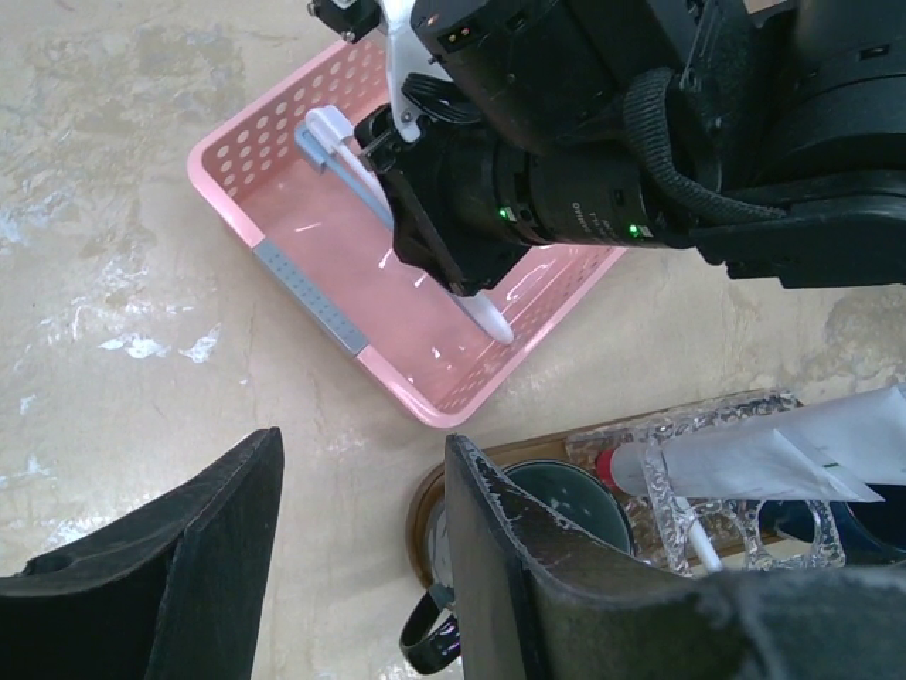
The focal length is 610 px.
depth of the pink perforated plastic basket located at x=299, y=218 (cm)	42
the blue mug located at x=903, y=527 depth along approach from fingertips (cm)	7
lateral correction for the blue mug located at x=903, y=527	right
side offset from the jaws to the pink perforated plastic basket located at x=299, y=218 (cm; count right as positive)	-6
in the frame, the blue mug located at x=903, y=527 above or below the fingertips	below
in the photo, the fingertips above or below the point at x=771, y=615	above
